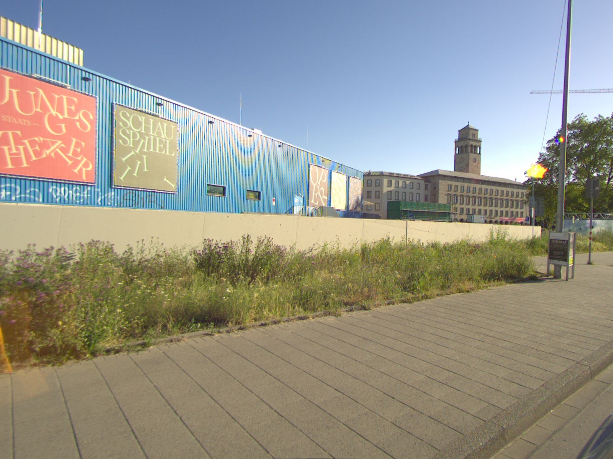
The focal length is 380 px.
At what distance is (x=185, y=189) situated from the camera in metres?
25.2

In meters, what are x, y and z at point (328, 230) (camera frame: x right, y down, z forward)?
(0.67, 0.03, 11.19)

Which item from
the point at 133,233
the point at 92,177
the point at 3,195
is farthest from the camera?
the point at 92,177

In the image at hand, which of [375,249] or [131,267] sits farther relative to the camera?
[375,249]

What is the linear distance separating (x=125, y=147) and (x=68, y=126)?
9.98 feet

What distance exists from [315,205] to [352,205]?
14.7m

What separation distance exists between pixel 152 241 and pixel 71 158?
1404cm

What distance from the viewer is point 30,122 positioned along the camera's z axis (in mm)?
17200

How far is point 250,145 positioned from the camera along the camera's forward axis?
1214 inches

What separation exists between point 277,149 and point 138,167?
1453 centimetres

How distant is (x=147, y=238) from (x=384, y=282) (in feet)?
16.0

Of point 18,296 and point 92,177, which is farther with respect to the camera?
point 92,177

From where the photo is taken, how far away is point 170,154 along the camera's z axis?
943 inches

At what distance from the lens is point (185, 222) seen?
8.39 m

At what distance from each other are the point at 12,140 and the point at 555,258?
2101cm

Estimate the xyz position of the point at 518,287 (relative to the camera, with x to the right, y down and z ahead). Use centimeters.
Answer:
(473, 125, 838)

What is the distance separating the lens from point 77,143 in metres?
19.0

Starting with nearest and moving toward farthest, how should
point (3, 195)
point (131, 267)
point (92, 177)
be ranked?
1. point (131, 267)
2. point (3, 195)
3. point (92, 177)

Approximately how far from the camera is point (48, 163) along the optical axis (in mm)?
17867

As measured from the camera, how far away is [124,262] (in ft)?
22.0

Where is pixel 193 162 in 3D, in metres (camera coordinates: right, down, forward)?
(-7.58, -4.33, 25.67)

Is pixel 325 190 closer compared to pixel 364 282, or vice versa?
pixel 364 282

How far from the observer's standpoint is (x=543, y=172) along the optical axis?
2842 inches
